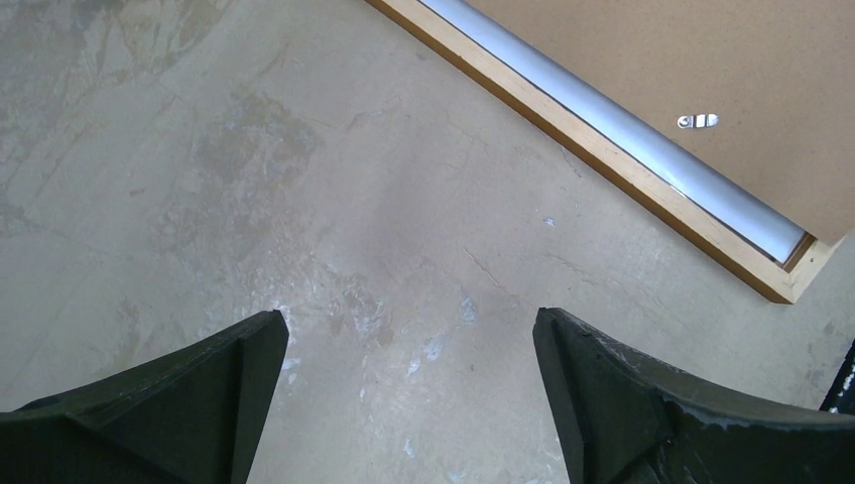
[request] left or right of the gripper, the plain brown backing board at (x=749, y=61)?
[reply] Right
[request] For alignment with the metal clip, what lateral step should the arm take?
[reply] 19cm right
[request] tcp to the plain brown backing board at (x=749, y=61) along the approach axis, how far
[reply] ~22cm
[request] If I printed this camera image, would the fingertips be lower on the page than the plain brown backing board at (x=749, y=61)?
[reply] Yes
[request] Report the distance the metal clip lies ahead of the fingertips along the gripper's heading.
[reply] ~19cm
